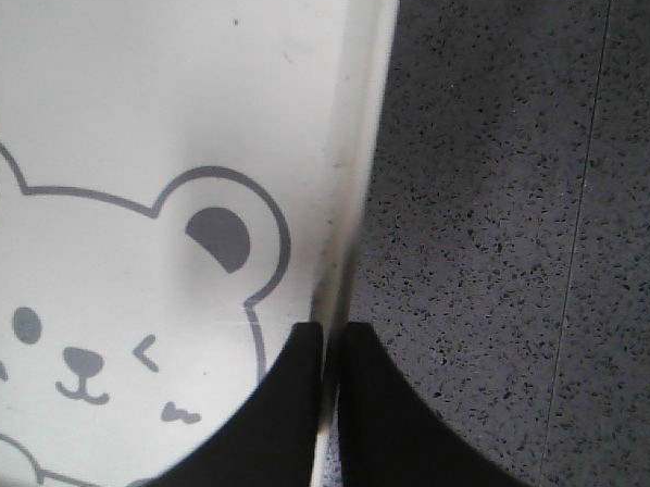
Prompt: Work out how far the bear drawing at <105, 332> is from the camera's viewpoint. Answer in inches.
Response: About 5.8 inches.

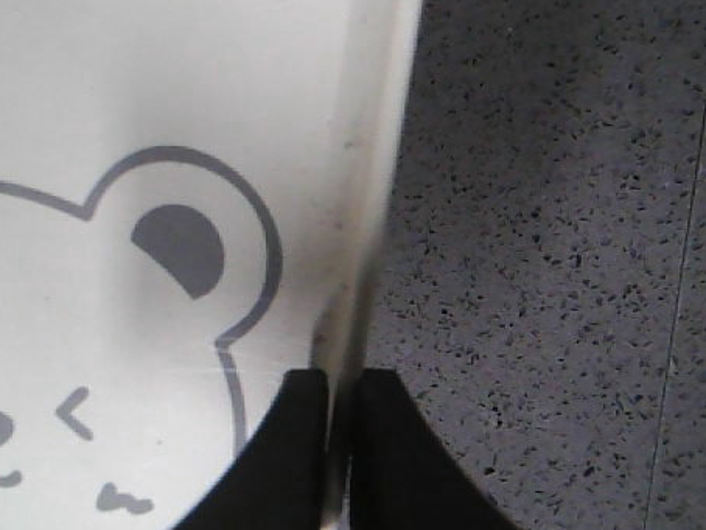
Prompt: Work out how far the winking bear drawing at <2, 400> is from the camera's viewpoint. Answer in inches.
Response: About 5.9 inches.

